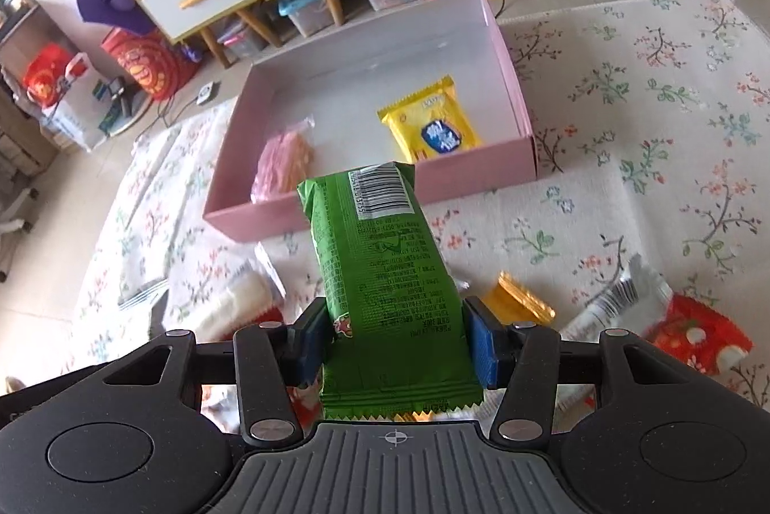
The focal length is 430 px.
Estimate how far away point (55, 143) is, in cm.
165.1
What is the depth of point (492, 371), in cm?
8.9
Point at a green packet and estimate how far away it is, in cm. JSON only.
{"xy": [397, 356], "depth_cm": 11.0}
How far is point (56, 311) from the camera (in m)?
1.055
